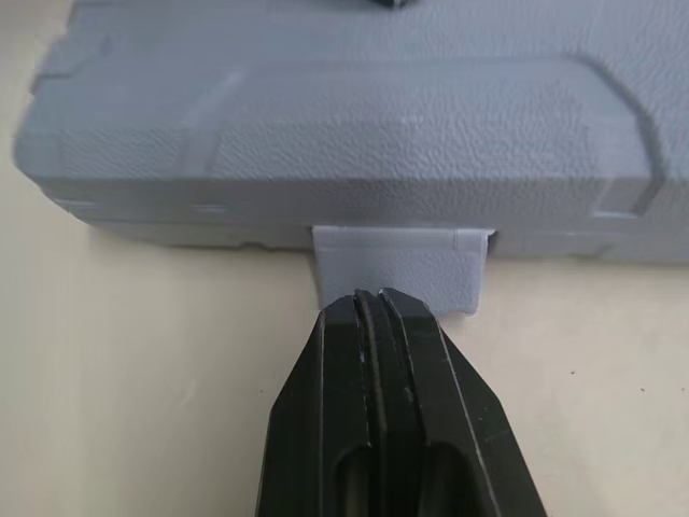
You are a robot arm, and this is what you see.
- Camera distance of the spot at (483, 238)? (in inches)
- Maybe 3.5 in.
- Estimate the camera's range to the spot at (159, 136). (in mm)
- Estimated at 89 mm.
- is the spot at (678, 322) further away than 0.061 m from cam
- Yes.
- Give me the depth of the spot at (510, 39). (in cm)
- Somewhere near 8.2 cm.
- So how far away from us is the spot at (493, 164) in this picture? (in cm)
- Close to 7.3 cm.
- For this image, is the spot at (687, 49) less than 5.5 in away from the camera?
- Yes.
